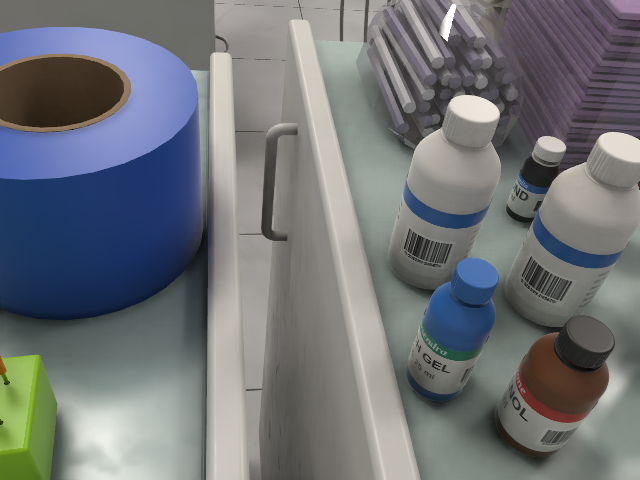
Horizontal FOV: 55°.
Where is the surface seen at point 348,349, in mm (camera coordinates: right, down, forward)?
(14, 54, 304)

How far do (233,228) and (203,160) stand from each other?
10.3cm

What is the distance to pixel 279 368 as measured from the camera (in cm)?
66.9

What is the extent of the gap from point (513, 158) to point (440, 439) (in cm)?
25.1

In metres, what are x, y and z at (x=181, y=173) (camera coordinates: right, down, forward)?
(-0.078, -0.037, 0.345)

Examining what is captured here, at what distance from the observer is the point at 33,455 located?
26.3 centimetres

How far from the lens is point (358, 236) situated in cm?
35.5

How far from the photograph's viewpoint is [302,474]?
1.592ft

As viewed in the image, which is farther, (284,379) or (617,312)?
(284,379)

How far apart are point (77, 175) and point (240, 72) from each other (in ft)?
6.137

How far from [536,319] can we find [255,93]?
1.760m

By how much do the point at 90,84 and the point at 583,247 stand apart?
0.299 metres

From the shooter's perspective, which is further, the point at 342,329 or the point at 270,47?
the point at 270,47

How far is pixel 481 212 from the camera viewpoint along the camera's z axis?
12.56 inches

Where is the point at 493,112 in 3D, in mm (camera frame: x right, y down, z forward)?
(84, -61, 295)

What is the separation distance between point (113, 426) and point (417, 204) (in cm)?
19.4

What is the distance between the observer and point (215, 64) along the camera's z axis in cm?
54.7

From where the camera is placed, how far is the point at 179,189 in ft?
1.145

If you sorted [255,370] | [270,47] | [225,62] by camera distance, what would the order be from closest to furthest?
[225,62], [255,370], [270,47]

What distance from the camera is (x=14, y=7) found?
4.313ft

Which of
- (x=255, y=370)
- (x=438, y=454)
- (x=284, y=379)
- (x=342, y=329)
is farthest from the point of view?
(x=255, y=370)

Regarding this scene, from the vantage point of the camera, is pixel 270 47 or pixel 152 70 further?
pixel 270 47

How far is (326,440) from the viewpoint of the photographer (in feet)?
1.219
